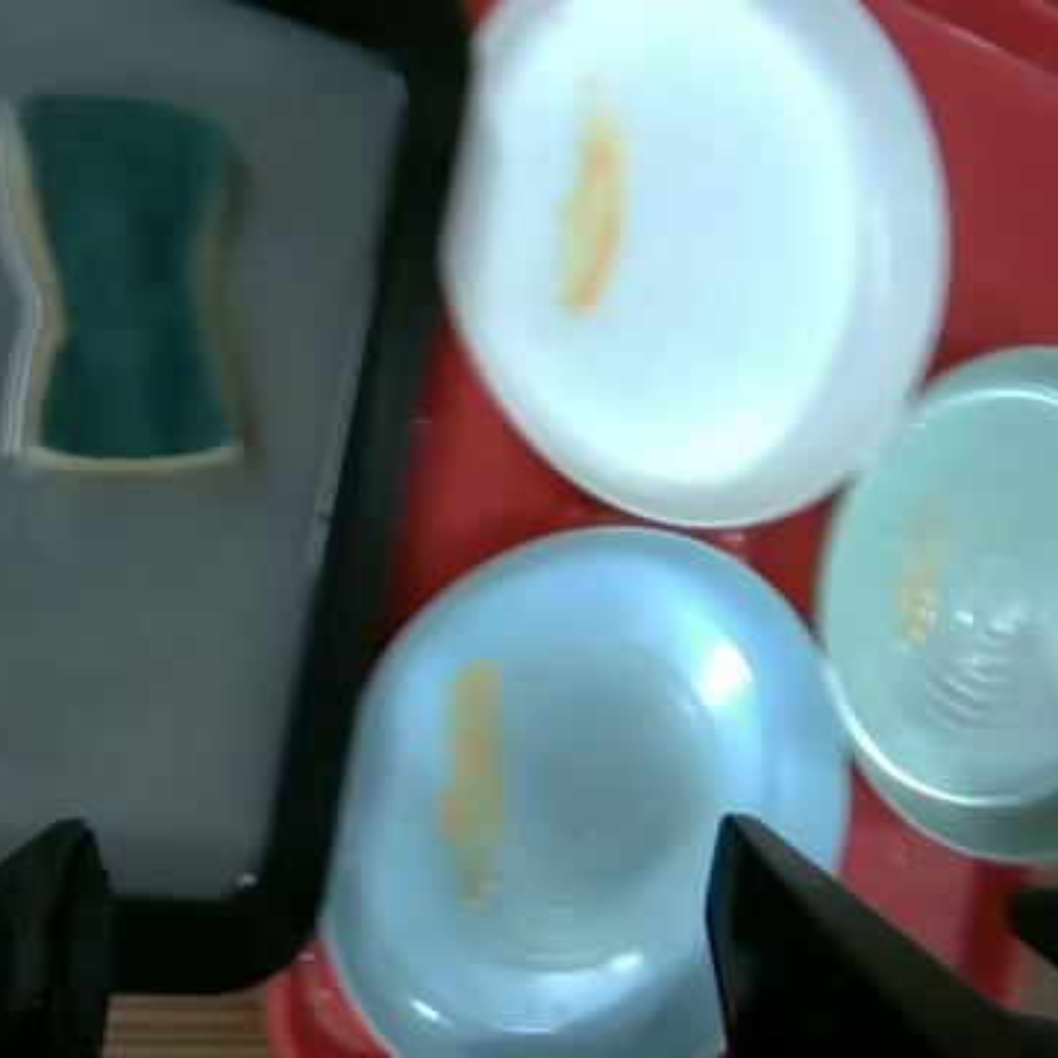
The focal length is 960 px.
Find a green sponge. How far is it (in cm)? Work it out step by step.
Position in the image: (110, 166)
Edge pixels: (110, 97), (114, 468)
Apparent span = sqrt((114 - 110)^2 + (468 - 97)^2) = 371 px
Real span: about 8.9 cm
Distance from the camera = focal length * real span / apparent span = 960 * 8.9 / 371 = 23.0 cm
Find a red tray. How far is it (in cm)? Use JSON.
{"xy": [1038, 89], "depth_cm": 36.1}
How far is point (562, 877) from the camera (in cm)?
31.0
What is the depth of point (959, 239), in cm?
35.3
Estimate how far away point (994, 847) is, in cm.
34.9
